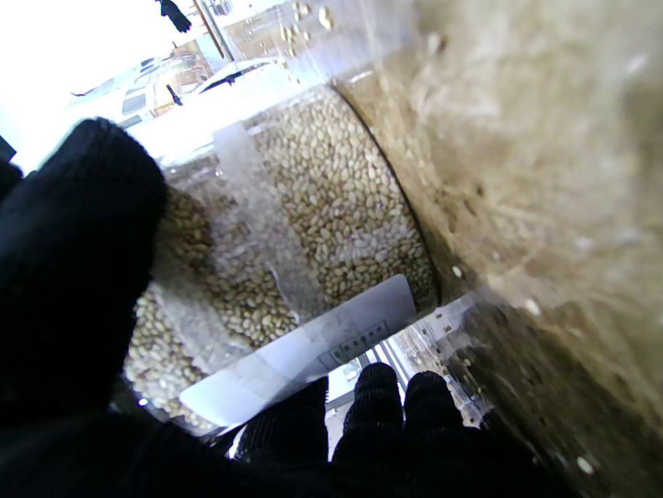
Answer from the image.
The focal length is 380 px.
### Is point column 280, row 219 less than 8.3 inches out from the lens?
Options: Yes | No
Yes

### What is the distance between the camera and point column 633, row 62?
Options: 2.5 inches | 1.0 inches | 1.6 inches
1.0 inches

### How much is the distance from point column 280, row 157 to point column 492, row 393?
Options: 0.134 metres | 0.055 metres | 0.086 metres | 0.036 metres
0.086 metres

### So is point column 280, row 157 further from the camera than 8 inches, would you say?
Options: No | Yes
No

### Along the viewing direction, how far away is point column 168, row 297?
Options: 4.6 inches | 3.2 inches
3.2 inches

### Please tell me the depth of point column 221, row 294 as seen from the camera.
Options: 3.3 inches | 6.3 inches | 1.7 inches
3.3 inches

